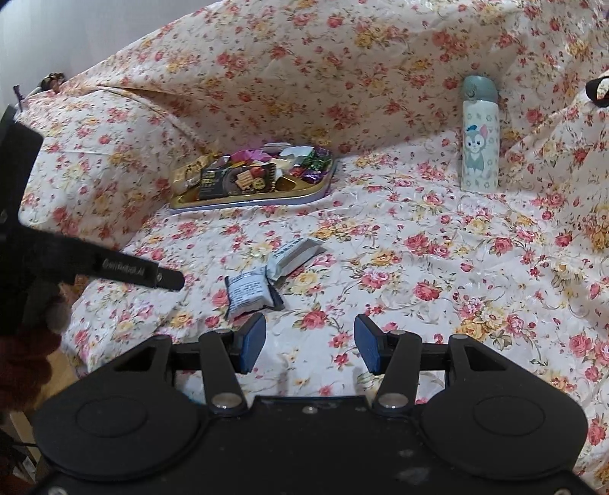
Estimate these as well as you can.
the spot at pixel [109, 326] range from camera (cm): 29.1
the spot at pixel [278, 198] camera depth (cm): 42.2
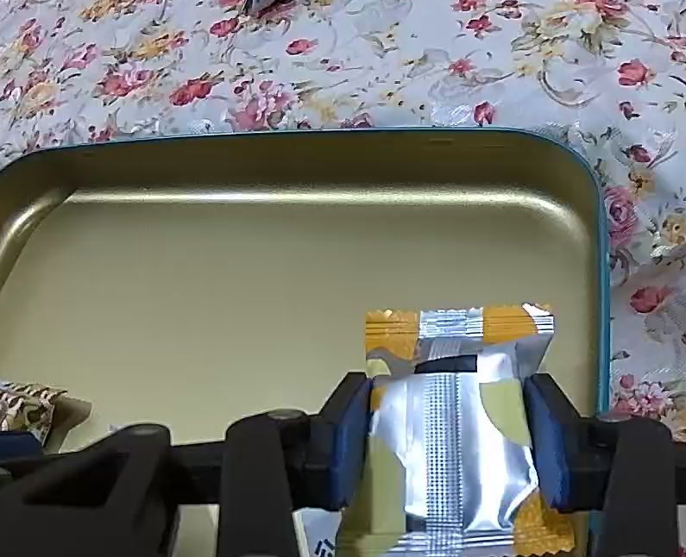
the spot at pixel [268, 178] range from camera (cm): 28.2
the spot at pixel [586, 347] camera depth (cm): 20.6
